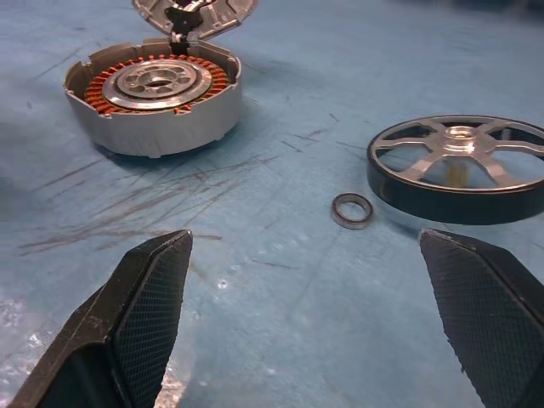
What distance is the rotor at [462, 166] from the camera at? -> It's 15.9 centimeters away.
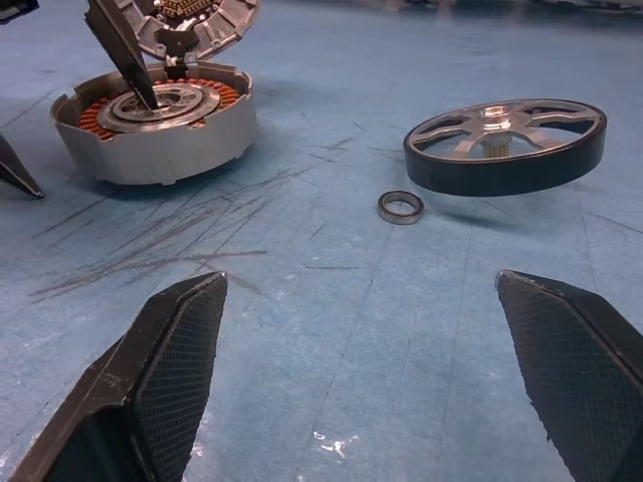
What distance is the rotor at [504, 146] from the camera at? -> It's 18.5 centimeters away.
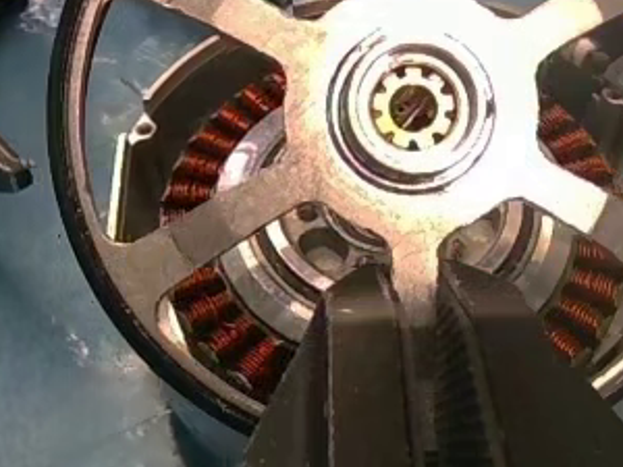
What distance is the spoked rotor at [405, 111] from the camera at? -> It's 9.7 centimeters away.
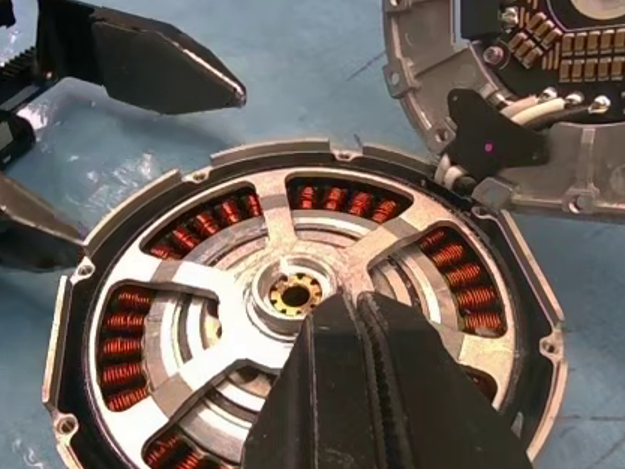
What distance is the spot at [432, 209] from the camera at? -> It's 12.6 centimeters away.
